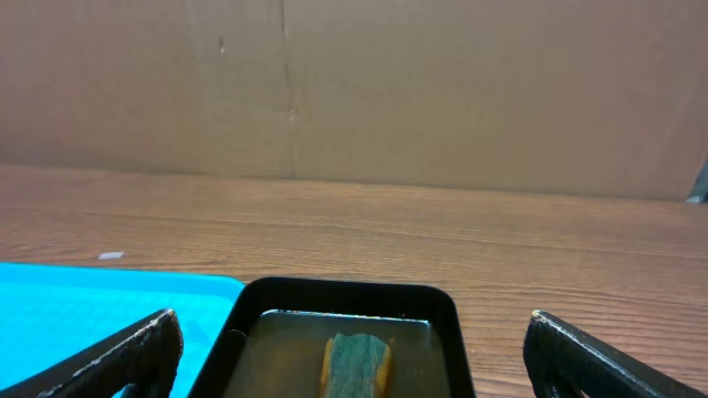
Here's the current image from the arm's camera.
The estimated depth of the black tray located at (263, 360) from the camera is 295 mm.
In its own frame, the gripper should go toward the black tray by 73 mm to the left and 174 mm down.
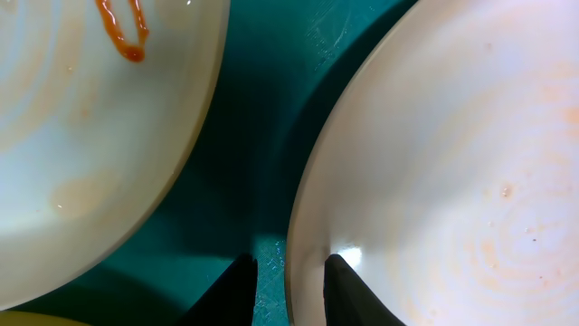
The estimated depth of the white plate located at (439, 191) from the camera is 101 mm.
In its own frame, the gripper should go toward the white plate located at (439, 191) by 52 mm to the right and 19 mm up.
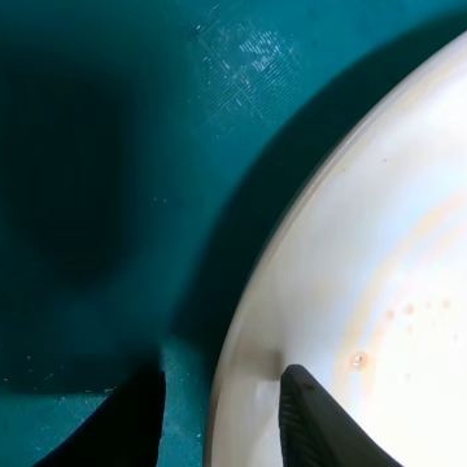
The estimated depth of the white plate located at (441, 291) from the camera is 107 mm.
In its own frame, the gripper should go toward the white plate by 57 mm to the right and 12 mm up.
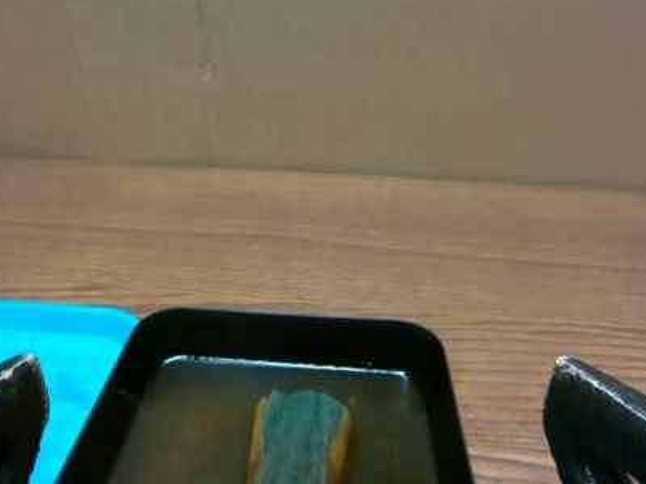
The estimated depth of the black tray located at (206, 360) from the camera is 343 mm.
